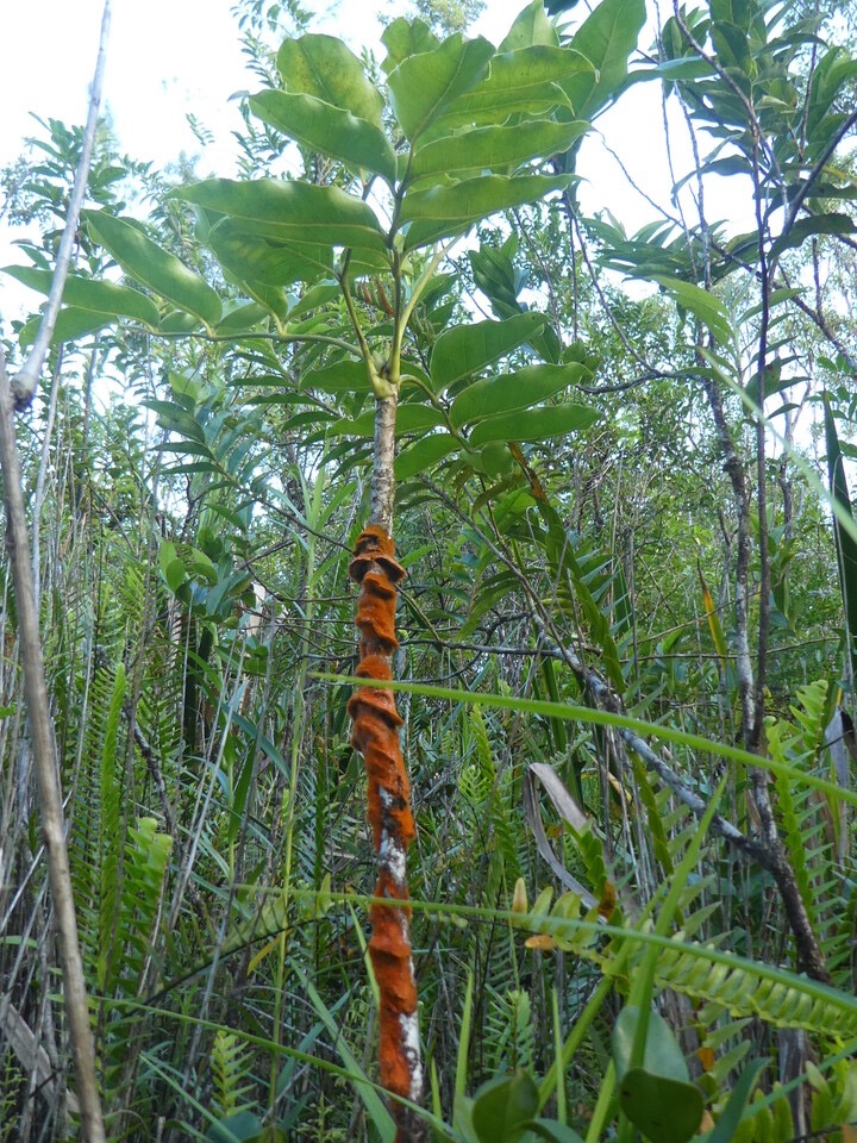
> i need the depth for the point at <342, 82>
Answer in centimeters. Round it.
74 cm
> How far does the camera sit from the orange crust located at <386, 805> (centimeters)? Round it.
68 cm
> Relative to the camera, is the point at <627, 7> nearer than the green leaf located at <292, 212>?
No
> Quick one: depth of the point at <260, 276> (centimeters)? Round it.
80 cm
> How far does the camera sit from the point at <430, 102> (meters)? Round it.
0.71 m
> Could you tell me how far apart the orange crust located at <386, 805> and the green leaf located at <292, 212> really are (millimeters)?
366 mm
